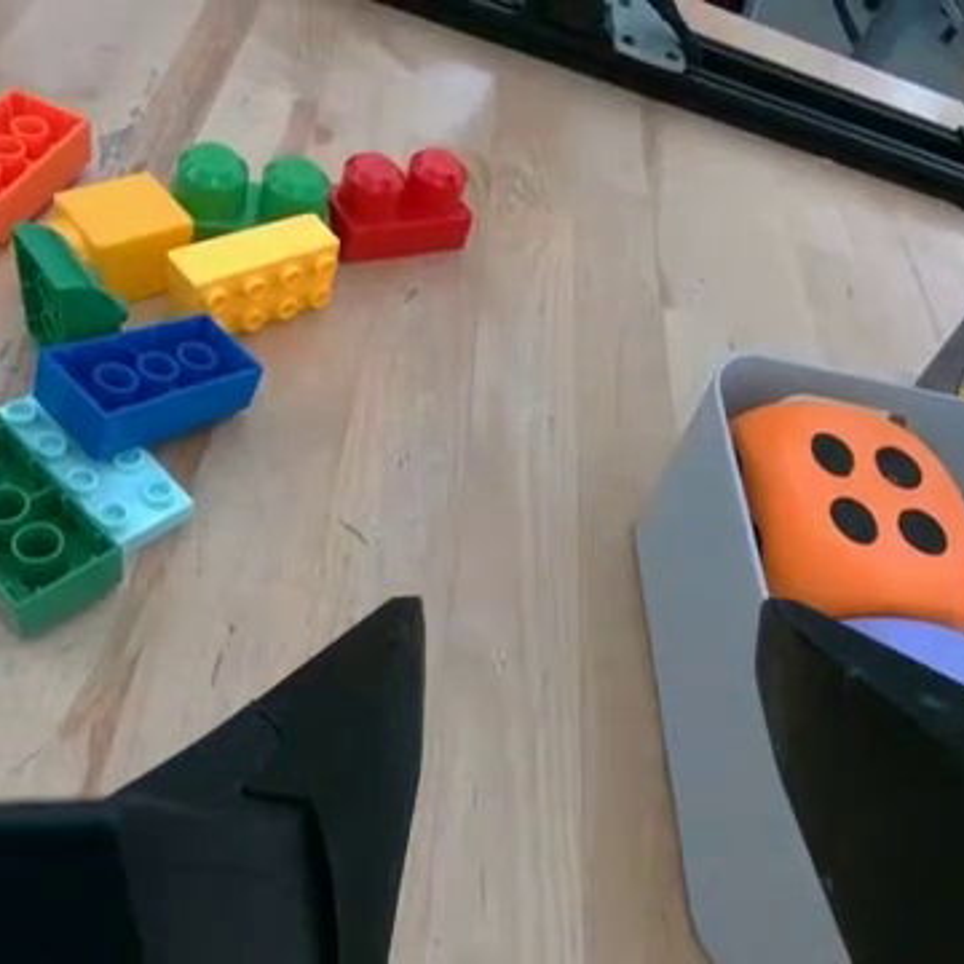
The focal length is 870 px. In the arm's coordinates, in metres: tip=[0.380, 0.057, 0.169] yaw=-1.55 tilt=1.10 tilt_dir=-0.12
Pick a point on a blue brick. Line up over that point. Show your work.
Blue brick: pixel (145, 384)
Going straight down, the gripper lands at: (380, 954)
Error right in the image ≈ -0.101 m
Error up in the image ≈ 0.152 m
Image right, in the arm's axes = (cos(yaw), sin(yaw)) = (cos(-1.55), sin(-1.55)) = (0.021, -1.000)
Image up, in the arm's axes = (-sin(yaw), cos(yaw)) = (1.000, 0.021)
Move = error right × image right + error up × image up = -0.101 × (0.021, -1.000) + 0.152 × (1.000, 0.021) = (0.150, 0.104) m
Goal = tip + move = (0.380, 0.057) + (0.150, 0.104) = (0.530, 0.161) m
Length of the move = √(0.150² + 0.104²) = 0.183 m
Lined up before the move (within 0.02 m)? 0.183 ≥ 0.02, so no
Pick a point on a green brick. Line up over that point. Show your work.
Green brick: pixel (44, 563)
Going straight down, the gripper lands at: (380, 954)
Error right in the image ≈ -0.109 m
Error up in the image ≈ 0.085 m
Image right, in the arm's axes = (cos(yaw), sin(yaw)) = (cos(-1.55), sin(-1.55)) = (0.021, -1.000)
Image up, in the arm's axes = (-sin(yaw), cos(yaw)) = (1.000, 0.021)
Move = error right × image right + error up × image up = -0.109 × (0.021, -1.000) + 0.085 × (1.000, 0.021) = (0.083, 0.111) m
Goal = tip + move = (0.380, 0.057) + (0.083, 0.111) = (0.463, 0.168) m
Length of the move = √(0.083² + 0.111²) = 0.139 m
Lined up before the move (within 0.02 m)? 0.139 ≥ 0.02, so no
